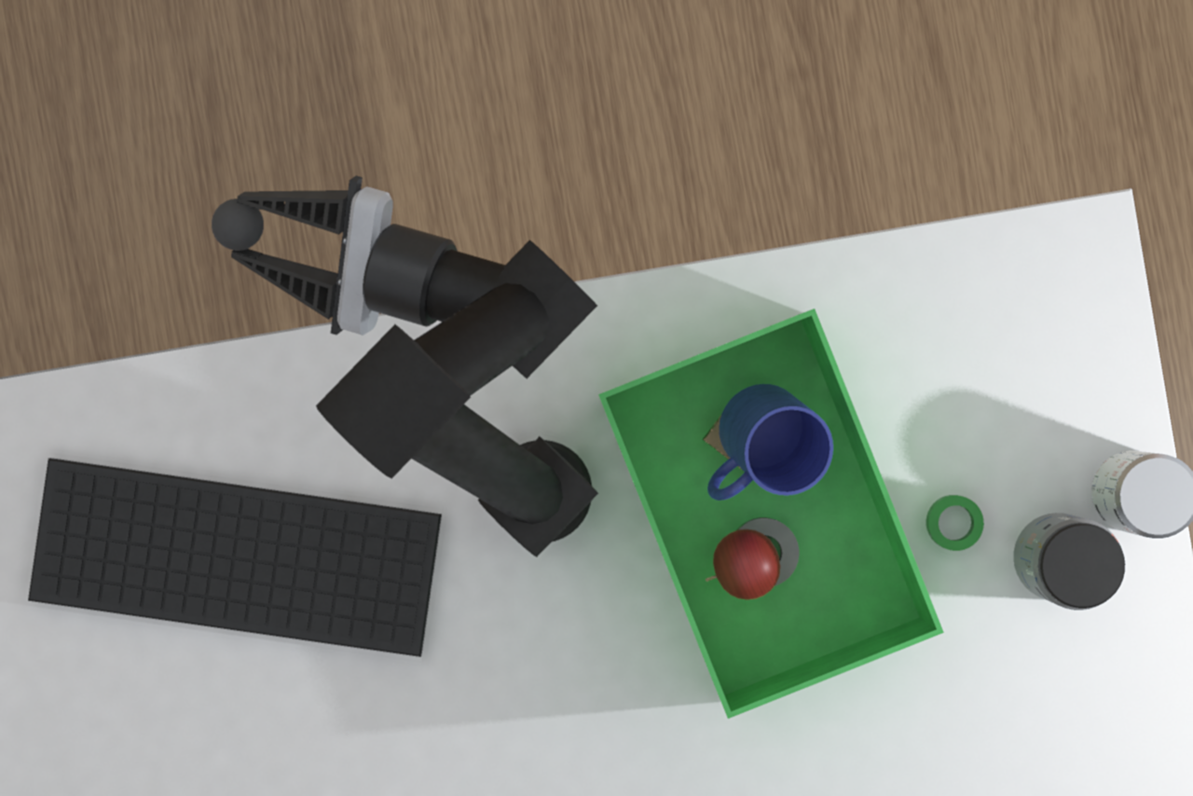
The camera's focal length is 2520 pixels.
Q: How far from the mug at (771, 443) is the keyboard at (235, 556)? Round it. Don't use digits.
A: forty-nine centimetres
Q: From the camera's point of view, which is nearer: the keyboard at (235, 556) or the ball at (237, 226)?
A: the ball
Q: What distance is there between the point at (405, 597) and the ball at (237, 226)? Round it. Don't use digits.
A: forty-nine centimetres
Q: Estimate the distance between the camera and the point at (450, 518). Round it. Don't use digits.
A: two hundred twenty-eight centimetres
